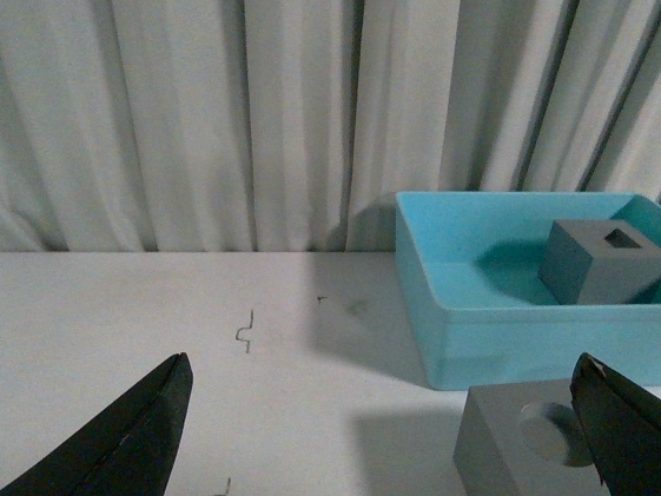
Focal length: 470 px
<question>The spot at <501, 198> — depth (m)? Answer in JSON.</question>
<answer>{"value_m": 0.58}</answer>
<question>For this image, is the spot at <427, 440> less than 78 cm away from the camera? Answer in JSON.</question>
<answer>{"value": true}</answer>
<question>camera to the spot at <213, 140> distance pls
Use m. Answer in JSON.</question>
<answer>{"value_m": 0.54}</answer>
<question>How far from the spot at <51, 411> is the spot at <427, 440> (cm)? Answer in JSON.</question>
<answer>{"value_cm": 33}</answer>
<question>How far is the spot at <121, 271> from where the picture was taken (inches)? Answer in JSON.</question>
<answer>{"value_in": 23}</answer>
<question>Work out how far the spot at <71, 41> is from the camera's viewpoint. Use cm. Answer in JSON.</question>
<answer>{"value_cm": 47}</answer>
